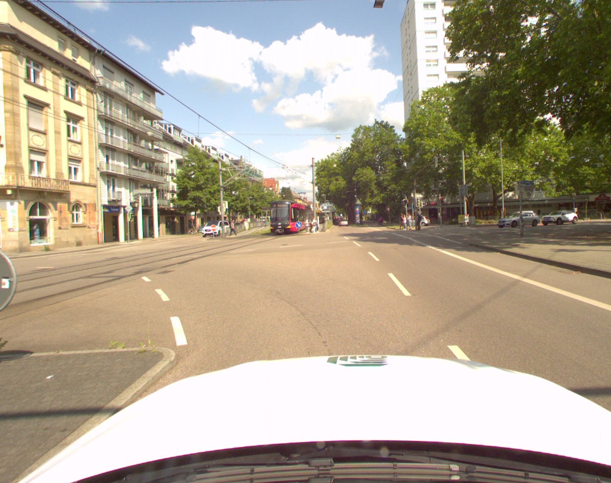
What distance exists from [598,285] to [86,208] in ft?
128

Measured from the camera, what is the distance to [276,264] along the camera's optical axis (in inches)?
524

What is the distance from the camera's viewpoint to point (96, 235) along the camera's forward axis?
3774cm

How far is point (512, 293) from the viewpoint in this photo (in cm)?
703

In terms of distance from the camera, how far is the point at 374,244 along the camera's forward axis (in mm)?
20146

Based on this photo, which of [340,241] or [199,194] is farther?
[199,194]

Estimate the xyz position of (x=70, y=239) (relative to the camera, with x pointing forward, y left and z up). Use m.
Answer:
(34.54, 19.70, 0.29)

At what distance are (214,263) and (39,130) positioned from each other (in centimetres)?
2631

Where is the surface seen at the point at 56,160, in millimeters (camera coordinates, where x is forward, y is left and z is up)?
(32870, 20137, 6726)

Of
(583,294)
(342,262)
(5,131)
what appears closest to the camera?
(583,294)

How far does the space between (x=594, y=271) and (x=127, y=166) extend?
147 ft

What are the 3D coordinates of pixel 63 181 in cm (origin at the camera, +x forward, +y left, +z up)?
(3290, 1956, 503)

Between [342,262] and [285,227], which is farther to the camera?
[285,227]

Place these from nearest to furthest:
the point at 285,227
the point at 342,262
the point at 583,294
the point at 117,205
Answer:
the point at 583,294 < the point at 342,262 < the point at 285,227 < the point at 117,205

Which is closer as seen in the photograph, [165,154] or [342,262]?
[342,262]

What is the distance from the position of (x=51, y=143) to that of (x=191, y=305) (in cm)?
3241

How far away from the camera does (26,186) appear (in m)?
29.7

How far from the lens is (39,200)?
31276 millimetres

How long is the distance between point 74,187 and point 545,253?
3675 centimetres

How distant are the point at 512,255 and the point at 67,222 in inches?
1367

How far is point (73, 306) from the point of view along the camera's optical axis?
7971 mm

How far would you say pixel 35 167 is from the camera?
31365 mm

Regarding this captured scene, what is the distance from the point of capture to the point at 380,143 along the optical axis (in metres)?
72.8
